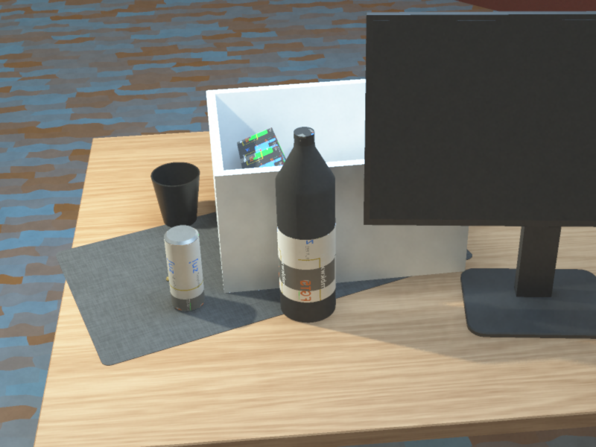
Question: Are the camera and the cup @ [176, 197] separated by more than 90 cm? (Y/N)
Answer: Y.

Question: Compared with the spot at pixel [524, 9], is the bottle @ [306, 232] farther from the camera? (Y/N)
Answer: N.

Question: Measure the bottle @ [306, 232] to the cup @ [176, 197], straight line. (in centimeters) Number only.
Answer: 36

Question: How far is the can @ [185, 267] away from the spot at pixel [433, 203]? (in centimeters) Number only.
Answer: 39

